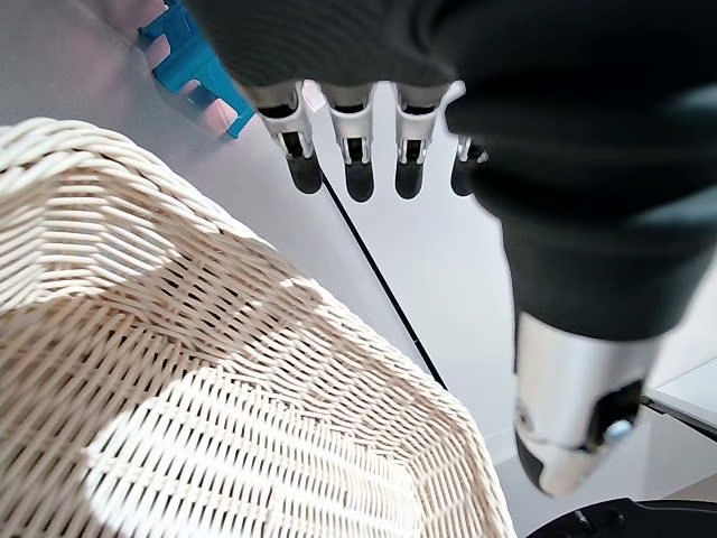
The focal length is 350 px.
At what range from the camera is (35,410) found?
0.12 metres

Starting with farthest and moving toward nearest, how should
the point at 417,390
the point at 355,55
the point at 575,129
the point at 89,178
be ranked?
the point at 417,390
the point at 89,178
the point at 355,55
the point at 575,129

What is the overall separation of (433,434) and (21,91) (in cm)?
54.8

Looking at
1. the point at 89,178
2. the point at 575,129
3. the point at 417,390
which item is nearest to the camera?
the point at 575,129

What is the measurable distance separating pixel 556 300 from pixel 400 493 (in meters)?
0.25

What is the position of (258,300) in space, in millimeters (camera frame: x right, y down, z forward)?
(-54, 6, 174)

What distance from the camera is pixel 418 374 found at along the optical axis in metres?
0.25

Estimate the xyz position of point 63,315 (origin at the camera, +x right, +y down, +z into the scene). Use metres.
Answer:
(-0.123, 0.011, 0.142)

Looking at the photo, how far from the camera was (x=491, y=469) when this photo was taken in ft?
0.90

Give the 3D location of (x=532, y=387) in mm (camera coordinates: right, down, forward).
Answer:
(35, 21, 74)

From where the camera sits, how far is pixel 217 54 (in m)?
0.08

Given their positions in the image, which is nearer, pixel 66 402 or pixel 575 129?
pixel 575 129

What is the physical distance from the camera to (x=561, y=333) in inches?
2.47

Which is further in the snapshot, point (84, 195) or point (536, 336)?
point (84, 195)

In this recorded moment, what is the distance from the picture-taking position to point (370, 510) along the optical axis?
0.23 metres

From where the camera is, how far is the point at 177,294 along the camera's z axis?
164 millimetres

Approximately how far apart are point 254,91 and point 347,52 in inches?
1.66

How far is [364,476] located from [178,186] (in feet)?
0.69

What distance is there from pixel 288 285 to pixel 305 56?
0.386ft

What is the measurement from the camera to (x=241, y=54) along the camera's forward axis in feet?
0.24

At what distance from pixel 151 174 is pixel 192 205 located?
0.058 feet

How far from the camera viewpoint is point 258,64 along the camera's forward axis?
0.245 feet
